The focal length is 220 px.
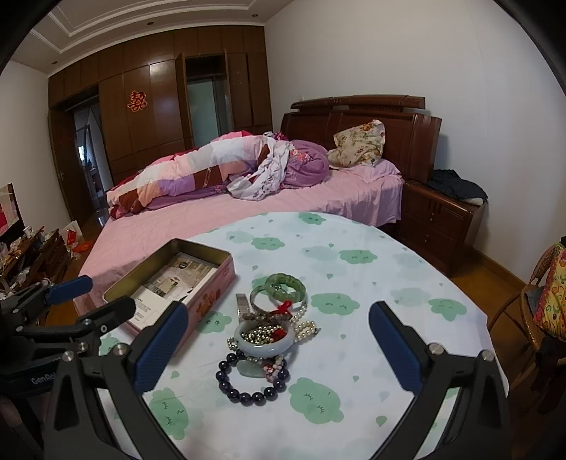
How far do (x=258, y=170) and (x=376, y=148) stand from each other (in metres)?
0.869

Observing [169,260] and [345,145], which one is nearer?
[169,260]

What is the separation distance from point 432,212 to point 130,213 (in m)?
1.868

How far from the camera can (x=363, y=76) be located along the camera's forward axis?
56.40 inches

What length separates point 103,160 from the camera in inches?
116.78

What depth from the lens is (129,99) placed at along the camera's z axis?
2007mm

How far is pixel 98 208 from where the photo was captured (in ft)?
9.653

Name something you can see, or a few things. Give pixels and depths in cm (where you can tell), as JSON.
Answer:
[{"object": "bed", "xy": [247, 212]}, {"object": "thinner silvery bangle", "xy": [260, 299]}, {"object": "dark purple bead bracelet", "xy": [253, 383]}, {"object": "red knotted cord", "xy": [284, 307]}, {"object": "counter", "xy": [389, 268], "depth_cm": 33.3}, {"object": "white pearl strand", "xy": [305, 327]}]

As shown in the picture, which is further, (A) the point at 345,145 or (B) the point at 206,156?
(A) the point at 345,145

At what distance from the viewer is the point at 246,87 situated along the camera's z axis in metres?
2.696

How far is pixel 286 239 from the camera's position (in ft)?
1.459

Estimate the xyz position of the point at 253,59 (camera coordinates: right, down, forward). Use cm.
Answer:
(-35.9, -286.4, 251.4)

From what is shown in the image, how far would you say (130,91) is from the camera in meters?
1.953

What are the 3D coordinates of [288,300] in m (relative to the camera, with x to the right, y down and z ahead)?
(0.017, 0.076, 0.271)

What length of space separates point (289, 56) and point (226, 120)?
1.401 metres

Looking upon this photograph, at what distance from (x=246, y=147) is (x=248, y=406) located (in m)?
1.198

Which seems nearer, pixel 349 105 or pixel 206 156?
pixel 206 156

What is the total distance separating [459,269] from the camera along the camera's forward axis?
108.5 centimetres
